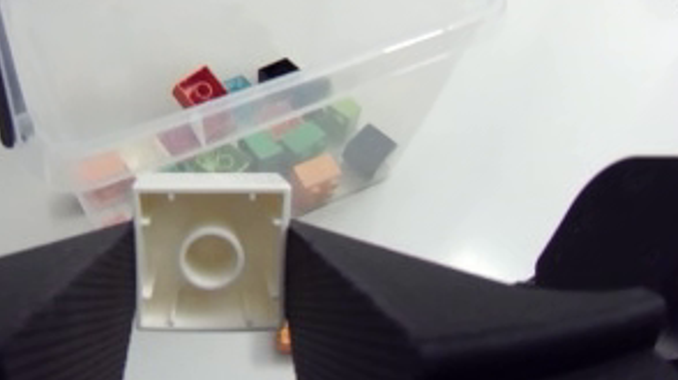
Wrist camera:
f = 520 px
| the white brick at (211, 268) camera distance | 10.5 cm |
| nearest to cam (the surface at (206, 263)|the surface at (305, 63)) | the surface at (206, 263) |
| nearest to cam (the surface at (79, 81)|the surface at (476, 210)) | the surface at (79, 81) |
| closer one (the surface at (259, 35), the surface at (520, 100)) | the surface at (259, 35) |
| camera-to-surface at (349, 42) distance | 43.3 cm |
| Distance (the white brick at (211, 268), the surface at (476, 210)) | 35.0 cm |
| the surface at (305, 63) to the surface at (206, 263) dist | 40.1 cm |
